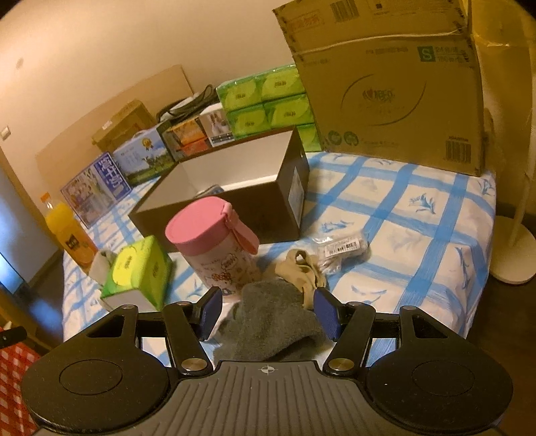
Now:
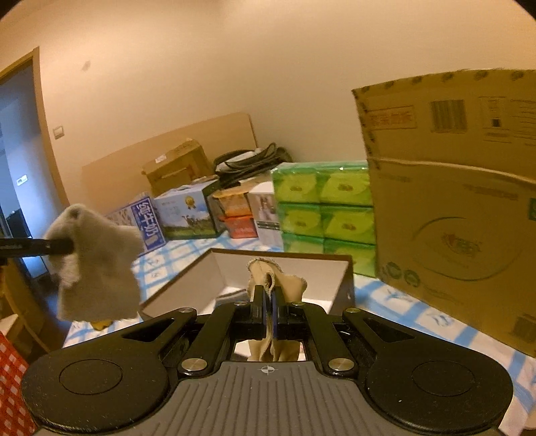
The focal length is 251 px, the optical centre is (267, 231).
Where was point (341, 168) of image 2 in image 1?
[273, 70]
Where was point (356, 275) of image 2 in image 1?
[305, 153]
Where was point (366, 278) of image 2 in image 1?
[314, 153]
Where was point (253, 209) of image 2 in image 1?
[206, 128]
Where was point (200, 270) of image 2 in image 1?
[173, 178]
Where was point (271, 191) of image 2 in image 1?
[219, 107]
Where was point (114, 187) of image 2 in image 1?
[69, 165]
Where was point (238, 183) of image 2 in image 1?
hidden
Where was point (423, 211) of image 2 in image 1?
[343, 79]
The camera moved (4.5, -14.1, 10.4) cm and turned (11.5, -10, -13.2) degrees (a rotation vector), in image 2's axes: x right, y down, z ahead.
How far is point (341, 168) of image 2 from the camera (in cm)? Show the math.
In image 1: (273, 70)
Lens distortion: too large to triangulate
Depth by eye ~ 49.8 cm
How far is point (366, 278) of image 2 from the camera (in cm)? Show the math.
In image 1: (314, 153)
Lens distortion: too large to triangulate
Depth by eye ~ 52.7 cm
